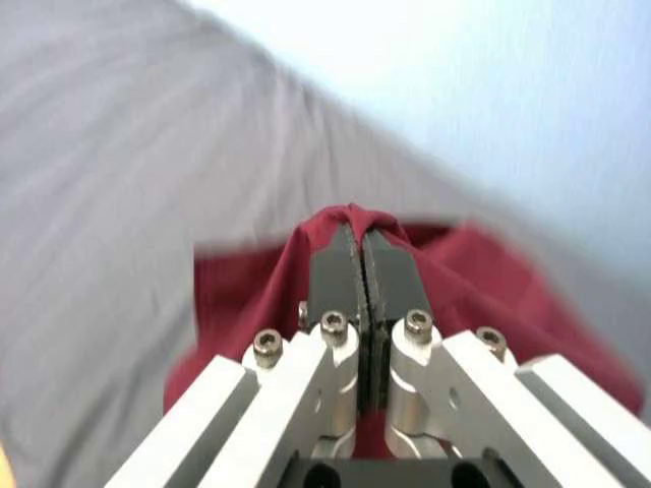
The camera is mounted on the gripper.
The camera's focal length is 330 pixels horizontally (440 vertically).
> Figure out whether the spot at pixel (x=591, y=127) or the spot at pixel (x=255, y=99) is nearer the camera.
The spot at pixel (x=591, y=127).
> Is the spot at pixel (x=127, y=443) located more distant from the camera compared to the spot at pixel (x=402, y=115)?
No.
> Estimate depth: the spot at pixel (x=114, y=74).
60.7 cm.
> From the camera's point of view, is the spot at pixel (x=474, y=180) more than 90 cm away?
No.
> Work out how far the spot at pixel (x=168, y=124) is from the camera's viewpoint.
54.5 cm.
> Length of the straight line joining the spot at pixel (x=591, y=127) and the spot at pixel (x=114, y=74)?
75.3 cm.
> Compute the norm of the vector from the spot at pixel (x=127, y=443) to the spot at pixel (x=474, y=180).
52.6 cm.
